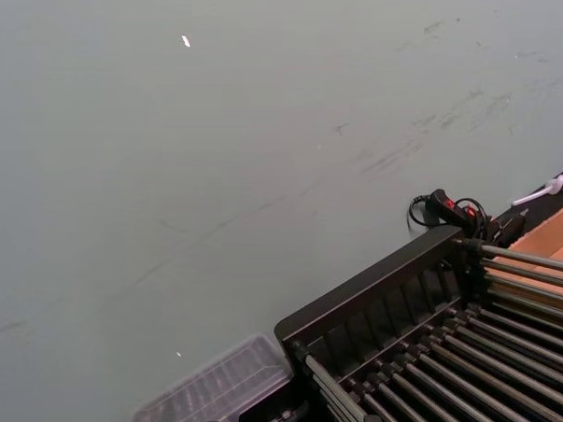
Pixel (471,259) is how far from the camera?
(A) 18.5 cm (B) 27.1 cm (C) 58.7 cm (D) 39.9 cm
(D)

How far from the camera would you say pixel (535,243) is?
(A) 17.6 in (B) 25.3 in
(A)

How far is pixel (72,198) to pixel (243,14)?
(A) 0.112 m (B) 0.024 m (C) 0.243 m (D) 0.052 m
(C)

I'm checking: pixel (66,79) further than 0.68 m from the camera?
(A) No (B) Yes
(A)

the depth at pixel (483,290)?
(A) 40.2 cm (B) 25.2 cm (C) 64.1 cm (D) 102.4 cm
(A)

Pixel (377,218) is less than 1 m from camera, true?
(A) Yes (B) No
(A)

